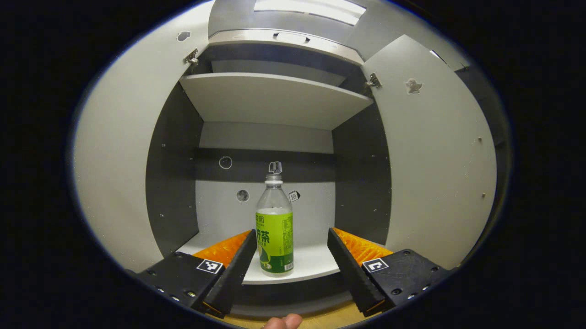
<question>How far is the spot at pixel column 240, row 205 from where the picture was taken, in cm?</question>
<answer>Roughly 41.3 cm.</answer>
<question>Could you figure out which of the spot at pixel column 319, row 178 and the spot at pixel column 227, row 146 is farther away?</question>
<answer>The spot at pixel column 319, row 178 is deeper.</answer>
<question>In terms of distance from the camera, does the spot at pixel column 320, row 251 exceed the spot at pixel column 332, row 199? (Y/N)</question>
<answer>N.</answer>
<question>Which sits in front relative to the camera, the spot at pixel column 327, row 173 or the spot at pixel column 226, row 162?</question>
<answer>Should be the spot at pixel column 226, row 162.</answer>
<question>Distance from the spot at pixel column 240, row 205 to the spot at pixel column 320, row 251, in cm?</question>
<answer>Straight line: 27.5 cm.</answer>
